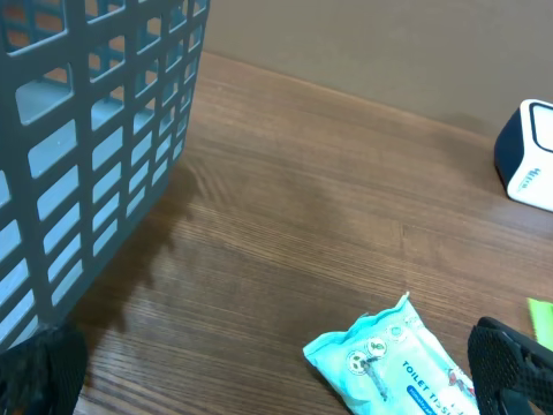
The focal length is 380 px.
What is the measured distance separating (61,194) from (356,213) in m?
0.26

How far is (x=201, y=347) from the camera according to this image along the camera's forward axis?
0.24 metres

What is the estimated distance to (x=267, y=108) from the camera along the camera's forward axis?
496 millimetres

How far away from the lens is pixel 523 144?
437 millimetres

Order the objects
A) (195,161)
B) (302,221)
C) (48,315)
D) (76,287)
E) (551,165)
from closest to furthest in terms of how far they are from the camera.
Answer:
1. (48,315)
2. (76,287)
3. (302,221)
4. (195,161)
5. (551,165)

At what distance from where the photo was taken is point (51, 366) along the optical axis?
7.9cm

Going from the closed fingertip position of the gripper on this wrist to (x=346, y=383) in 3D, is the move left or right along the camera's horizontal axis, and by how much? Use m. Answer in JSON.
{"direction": "right", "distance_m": 0.041}

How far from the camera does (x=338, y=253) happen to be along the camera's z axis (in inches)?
12.89

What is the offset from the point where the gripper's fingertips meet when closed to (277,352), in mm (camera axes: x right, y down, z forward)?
(0, 62, 153)

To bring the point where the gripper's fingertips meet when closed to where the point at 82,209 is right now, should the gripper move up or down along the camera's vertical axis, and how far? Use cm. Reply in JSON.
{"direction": "up", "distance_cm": 3.3}

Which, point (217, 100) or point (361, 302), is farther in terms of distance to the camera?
point (217, 100)

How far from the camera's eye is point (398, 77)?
56.0 centimetres

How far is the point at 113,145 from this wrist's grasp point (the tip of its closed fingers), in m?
0.15

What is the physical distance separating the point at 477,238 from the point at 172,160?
12.27 inches

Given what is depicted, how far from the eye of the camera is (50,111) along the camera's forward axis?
132 millimetres

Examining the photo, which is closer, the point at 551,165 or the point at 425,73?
the point at 551,165

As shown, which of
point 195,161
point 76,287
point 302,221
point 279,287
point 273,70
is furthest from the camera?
point 273,70

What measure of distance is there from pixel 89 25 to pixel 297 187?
0.27 meters

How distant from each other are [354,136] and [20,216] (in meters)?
0.41

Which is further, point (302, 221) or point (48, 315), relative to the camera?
point (302, 221)

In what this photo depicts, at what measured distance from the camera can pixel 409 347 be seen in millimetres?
224

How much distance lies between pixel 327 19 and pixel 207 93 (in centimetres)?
20.7

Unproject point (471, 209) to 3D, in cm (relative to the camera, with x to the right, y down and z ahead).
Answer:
(22.2, 0.2, 42.2)

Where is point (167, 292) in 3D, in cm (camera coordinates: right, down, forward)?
(-7.7, 6.0, 26.5)

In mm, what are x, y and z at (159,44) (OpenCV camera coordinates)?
(-62, -86, 197)

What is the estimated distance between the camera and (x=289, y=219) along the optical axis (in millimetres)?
347

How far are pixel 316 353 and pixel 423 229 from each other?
0.20m
